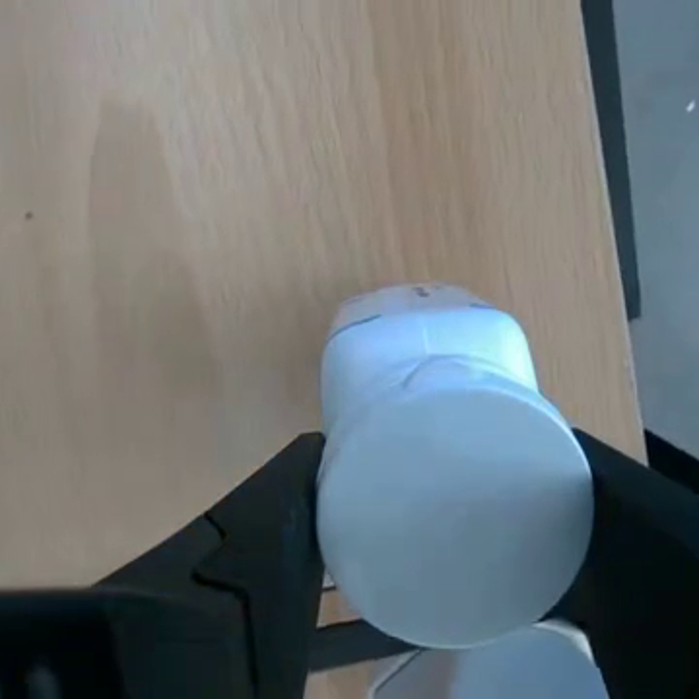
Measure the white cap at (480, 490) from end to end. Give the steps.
Real size ≈ 3.7 cm
Opposite edges: (338, 587), (570, 430)
Size in the image = sqrt((570 - 338)^2 + (587 - 430)^2) = 280 px
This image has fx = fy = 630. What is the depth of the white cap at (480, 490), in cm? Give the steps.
Distance from the camera = focal length * real size / size in the image = 630 * 3.7 / 280 = 8.3 cm
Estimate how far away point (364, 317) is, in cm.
11.7
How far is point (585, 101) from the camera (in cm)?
17.4
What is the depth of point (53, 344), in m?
0.168
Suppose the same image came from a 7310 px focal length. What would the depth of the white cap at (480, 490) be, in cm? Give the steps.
Distance from the camera = focal length * real size / size in the image = 7310 * 3.7 / 280 = 96.6 cm
